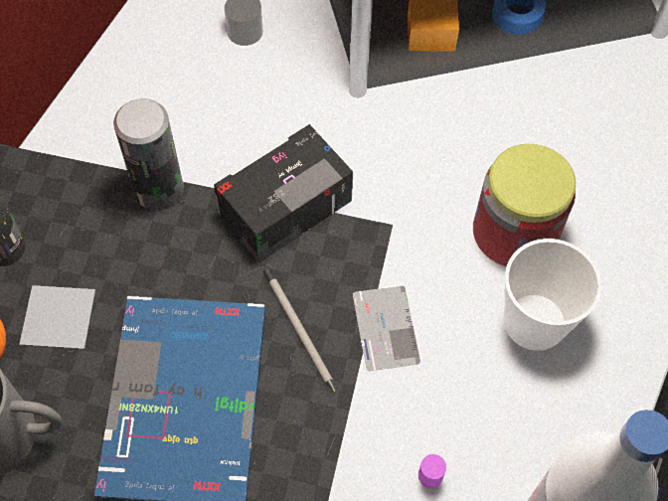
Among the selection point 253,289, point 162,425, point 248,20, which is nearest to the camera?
point 162,425

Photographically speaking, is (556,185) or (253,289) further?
(253,289)

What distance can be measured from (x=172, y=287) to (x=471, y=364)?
30.9 centimetres

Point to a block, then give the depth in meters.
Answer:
[432,25], 1.150 meters

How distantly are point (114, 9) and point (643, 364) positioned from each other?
1159mm

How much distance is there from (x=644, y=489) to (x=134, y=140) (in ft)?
1.79

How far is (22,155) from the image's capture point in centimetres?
112.9

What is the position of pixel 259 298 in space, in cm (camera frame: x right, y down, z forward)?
(-7.5, 4.9, 105.2)

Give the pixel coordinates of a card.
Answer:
(386, 328)

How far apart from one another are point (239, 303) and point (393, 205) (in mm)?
200

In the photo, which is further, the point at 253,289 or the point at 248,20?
the point at 248,20

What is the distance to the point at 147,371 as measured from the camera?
3.277 feet

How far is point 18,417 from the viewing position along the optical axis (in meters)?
0.93

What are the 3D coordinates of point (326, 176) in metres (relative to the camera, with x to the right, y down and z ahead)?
(-0.008, -0.075, 1.050)

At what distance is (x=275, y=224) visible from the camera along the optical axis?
102.8 centimetres

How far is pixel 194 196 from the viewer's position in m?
1.11

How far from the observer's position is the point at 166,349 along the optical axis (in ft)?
3.31

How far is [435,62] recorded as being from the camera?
1173 mm

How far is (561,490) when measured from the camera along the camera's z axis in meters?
0.77

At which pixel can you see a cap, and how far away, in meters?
[431,470], 0.941 meters
